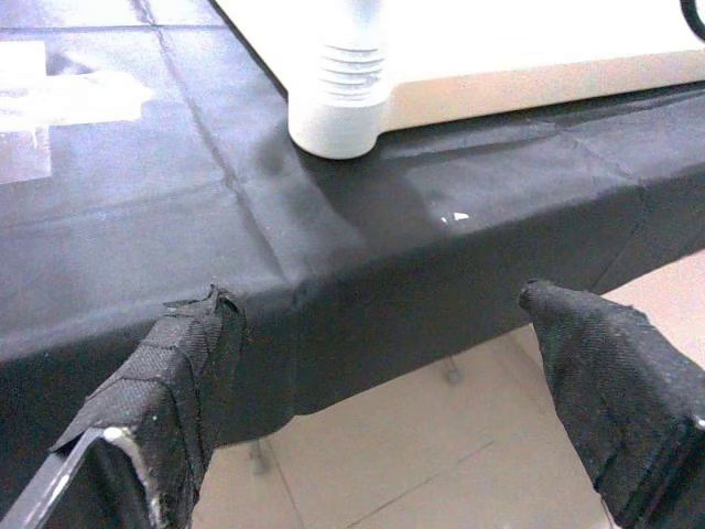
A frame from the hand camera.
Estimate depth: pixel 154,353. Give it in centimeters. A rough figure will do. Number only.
7
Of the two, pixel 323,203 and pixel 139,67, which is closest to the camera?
pixel 323,203
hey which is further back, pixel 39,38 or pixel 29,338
pixel 39,38
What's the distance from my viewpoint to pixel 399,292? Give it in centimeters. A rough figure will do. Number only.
22
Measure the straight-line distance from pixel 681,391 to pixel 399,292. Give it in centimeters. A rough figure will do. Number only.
16
